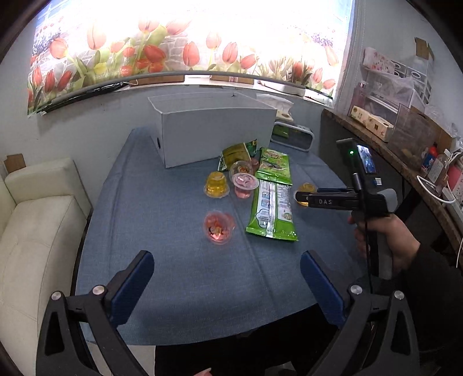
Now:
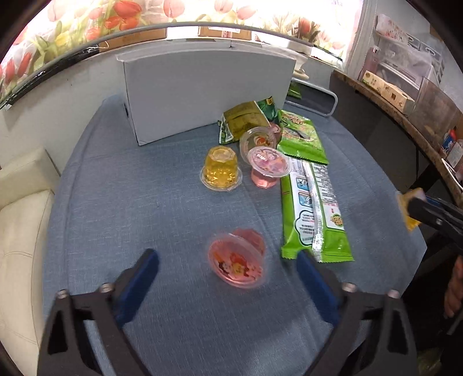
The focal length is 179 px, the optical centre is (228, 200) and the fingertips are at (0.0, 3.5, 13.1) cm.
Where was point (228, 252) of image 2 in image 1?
[213, 220]
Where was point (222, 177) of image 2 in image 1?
[216, 190]
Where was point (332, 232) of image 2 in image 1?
[281, 222]
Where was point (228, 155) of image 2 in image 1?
[220, 176]
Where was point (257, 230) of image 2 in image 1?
[234, 219]
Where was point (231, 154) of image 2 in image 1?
[222, 176]
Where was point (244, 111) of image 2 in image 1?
[235, 150]
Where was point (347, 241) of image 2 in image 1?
[293, 228]
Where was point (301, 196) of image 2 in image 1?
[263, 201]
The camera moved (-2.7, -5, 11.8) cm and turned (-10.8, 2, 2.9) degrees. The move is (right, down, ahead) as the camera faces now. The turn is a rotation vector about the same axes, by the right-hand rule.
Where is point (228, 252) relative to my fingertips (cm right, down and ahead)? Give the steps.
Match in image 1: (213, 220)
Lens distortion: small
Without the rotation = (213, 220) rotated by (10.8, -2, -2.9) degrees = (207, 187)
Disparity in y = 187 - 252 = -65 px
Pixels from centre = 187 - 200 = -13 px
Depth = (focal length * move down - pixels from centre * move ahead) / disparity = (179 * (-5) - (-13) * 11.8) / (-65) = (-895 - (-153.4)) / (-65) = -741.6 / (-65) = 11.4 cm
Right of the camera = (x - centre x) * depth / focal length = (228 - 228) * 11.4 / 179 = 0.0 cm
Down from the camera = (y - centre y) * depth / focal length = (252 - 200) * 11.4 / 179 = 3.3 cm
From the fingertips = (right, down, depth) - fingertips = (0.0, 3.3, 11.4) - (0.0, 3.5, 13.1) = (0.0, -0.2, -1.7) cm
If I closed now, would that point be between the fingertips? yes
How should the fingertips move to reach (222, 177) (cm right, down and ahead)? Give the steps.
Match in image 1: (216, 190)
Lens distortion: small
Without the rotation = (216, 190) rotated by (10.8, -2, -2.9) degrees = (208, 156)
Disparity in y = 156 - 177 = -21 px
Pixels from centre = 156 - 200 = -44 px
Depth = (focal length * move down - pixels from centre * move ahead) / disparity = (179 * (-5) - (-44) * 11.8) / (-21) = (-895 - (-519.2)) / (-21) = -375.8 / (-21) = 17.9 cm
Right of the camera = (x - centre x) * depth / focal length = (222 - 228) * 17.9 / 179 = -0.6 cm
Down from the camera = (y - centre y) * depth / focal length = (177 - 200) * 17.9 / 179 = -2.3 cm
From the fingertips = (right, down, depth) - fingertips = (-0.6, -2.3, 17.9) - (0.0, 3.5, 13.1) = (-0.6, -5.8, 4.8) cm
If I closed now, would that point be between the fingertips? no
